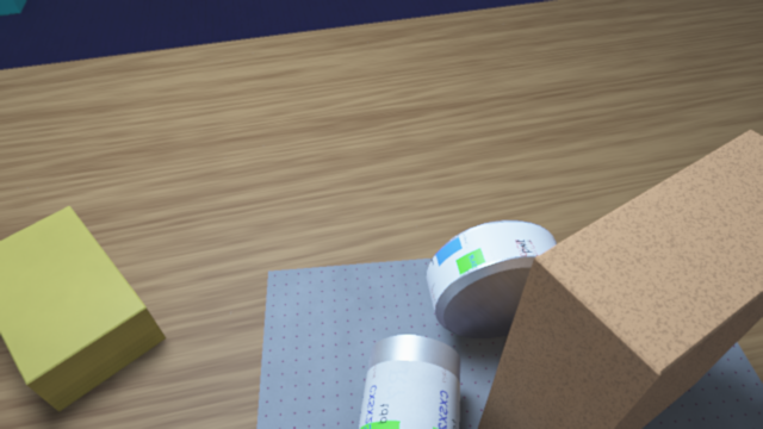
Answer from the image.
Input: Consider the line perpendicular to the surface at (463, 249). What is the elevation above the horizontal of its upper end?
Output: 54°.
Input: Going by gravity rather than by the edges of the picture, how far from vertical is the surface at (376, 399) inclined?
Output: 46°.
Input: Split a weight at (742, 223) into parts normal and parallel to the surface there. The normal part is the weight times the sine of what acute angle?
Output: 90°.
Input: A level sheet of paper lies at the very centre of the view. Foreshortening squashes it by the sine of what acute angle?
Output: 48°.
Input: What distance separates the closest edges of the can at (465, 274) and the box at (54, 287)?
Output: 17.5 centimeters.
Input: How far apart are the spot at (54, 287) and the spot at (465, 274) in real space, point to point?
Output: 26.0 centimeters.
